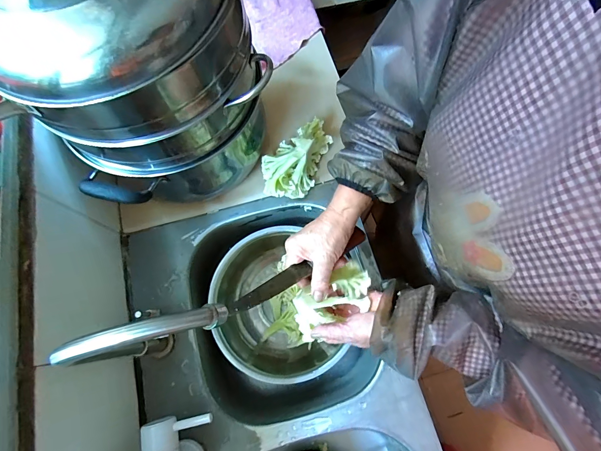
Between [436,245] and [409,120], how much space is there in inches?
5.99

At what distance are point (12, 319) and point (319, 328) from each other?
0.337m

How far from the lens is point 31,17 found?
0.879 ft

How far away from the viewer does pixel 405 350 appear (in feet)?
1.199

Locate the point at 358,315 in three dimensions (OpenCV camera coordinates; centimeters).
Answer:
(7.9, 12.2, 41.7)

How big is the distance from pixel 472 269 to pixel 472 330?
0.092 metres

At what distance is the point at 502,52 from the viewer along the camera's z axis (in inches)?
8.97

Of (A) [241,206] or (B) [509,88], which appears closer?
(B) [509,88]

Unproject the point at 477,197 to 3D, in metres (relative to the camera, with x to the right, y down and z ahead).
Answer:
(0.161, -0.025, 0.278)

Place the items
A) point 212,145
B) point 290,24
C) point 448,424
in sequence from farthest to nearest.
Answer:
point 448,424
point 290,24
point 212,145

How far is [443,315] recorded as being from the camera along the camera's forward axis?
1.191ft

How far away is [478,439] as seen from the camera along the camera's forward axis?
3.330ft

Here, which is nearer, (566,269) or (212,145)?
(566,269)

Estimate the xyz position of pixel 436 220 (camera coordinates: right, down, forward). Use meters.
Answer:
(0.154, -0.006, 0.346)

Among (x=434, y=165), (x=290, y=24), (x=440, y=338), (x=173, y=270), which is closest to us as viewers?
(x=434, y=165)

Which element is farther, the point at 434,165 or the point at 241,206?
the point at 241,206

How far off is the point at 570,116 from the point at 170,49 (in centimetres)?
31.8

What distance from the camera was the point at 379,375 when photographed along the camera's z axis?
464mm

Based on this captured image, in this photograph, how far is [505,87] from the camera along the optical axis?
229 millimetres

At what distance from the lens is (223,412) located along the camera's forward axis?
18.12 inches

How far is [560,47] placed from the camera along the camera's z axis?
0.192 m

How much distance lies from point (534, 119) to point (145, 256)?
54.9 centimetres

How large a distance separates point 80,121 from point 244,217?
0.285m
